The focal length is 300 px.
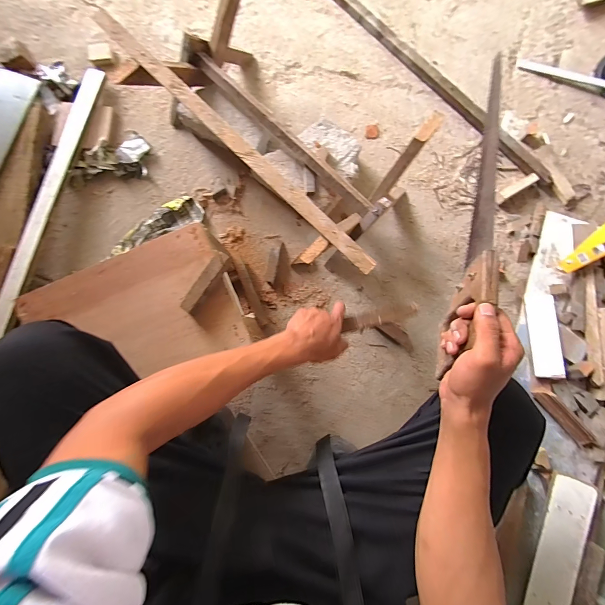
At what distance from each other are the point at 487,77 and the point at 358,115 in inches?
13.27

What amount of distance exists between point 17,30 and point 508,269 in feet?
4.529

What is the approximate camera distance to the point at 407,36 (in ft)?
2.553

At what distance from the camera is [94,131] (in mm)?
738

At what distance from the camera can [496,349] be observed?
0.967 feet

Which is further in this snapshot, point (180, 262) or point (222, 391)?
point (180, 262)

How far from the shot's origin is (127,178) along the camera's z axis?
735 mm

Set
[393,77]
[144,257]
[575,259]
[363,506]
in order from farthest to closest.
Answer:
[393,77]
[575,259]
[144,257]
[363,506]

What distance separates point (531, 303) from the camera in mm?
691

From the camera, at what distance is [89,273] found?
498 millimetres

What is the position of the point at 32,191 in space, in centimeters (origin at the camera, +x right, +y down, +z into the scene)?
(-62.5, -25.7, 70.0)

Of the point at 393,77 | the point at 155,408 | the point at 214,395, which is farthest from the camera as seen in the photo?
the point at 393,77

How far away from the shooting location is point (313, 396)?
27.13 inches

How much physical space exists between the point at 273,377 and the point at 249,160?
454 millimetres

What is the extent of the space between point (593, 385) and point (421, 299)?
0.405m

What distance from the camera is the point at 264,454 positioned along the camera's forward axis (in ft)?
2.197

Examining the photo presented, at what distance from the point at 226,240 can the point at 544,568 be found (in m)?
0.959

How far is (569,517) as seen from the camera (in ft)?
1.970

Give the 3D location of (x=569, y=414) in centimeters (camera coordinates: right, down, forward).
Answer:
(55.0, 23.0, 62.3)

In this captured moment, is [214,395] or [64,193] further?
[64,193]

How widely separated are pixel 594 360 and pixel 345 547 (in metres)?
0.679

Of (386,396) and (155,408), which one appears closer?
(155,408)

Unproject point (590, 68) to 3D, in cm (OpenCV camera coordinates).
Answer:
(70.8, -57.5, 74.4)
